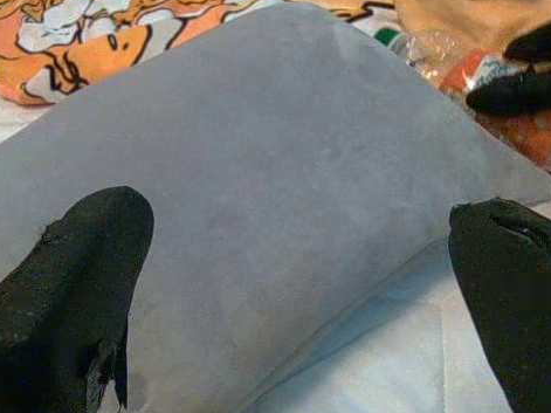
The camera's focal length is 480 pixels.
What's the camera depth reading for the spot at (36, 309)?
6.0 cm
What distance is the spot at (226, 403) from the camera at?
21.2 cm
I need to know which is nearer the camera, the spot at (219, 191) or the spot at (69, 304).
the spot at (69, 304)
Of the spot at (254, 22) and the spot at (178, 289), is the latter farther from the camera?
no
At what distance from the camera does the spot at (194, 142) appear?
23.7 cm
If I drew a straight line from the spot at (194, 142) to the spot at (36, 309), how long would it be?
18.3 cm
